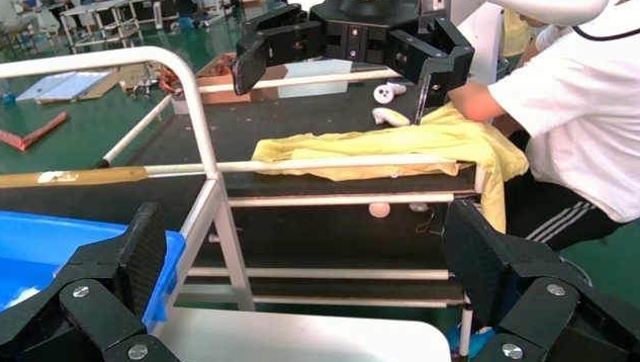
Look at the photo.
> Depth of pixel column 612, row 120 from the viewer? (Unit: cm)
Roughly 107.0 cm.
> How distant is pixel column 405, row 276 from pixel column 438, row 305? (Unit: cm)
Roughly 13.6 cm.
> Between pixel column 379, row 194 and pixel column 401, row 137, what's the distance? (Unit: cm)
Roughly 23.6 cm.
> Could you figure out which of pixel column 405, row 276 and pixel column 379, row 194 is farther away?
Pixel column 405, row 276.
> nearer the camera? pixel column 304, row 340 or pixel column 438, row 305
Pixel column 304, row 340.
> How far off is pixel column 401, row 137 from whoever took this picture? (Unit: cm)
Roughly 132.8 cm.
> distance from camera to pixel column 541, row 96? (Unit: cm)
Roughly 107.5 cm.
